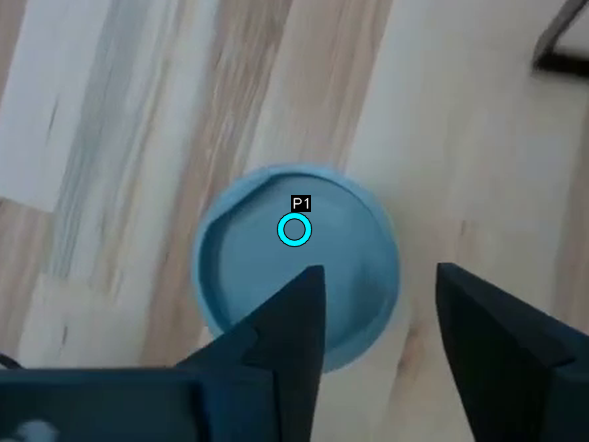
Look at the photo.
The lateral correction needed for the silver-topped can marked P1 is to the left.
